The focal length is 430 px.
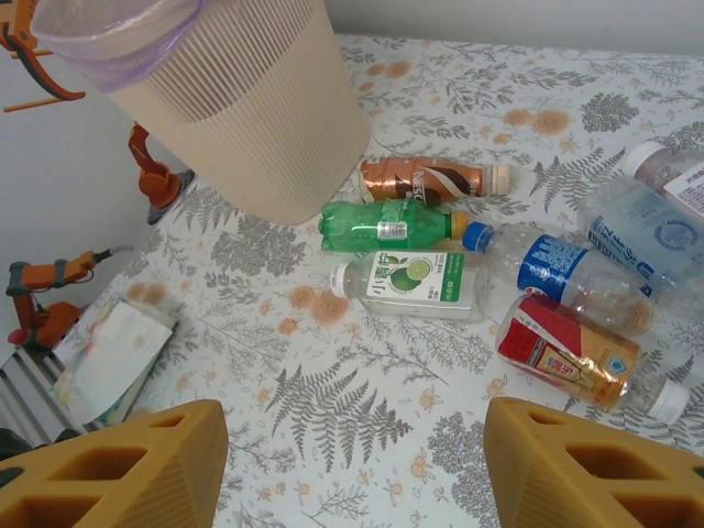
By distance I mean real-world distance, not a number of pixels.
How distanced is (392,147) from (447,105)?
97 millimetres

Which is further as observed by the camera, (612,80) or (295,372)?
(612,80)

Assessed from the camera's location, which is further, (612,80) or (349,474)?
(612,80)

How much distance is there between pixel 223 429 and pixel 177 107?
37.3 centimetres

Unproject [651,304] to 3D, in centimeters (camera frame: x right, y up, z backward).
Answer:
(25.7, -3.5, -36.9)

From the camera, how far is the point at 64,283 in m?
0.687

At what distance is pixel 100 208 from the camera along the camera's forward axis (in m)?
0.694

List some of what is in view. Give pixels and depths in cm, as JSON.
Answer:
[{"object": "brown bottle", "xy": [422, 178], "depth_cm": 47.4}]

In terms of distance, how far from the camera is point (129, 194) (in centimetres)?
72.1

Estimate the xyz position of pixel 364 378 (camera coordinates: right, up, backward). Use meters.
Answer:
(0.012, -0.117, -0.437)

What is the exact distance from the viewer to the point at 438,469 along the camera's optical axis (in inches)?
14.63

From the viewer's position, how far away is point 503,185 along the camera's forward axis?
466 mm

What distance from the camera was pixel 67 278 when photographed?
0.688 meters

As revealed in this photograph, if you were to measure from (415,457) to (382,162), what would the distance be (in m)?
0.309

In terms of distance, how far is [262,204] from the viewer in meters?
0.536

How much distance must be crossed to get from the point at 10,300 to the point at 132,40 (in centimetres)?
51.1

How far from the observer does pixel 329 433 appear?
42.2 cm

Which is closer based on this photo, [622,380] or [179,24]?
[622,380]
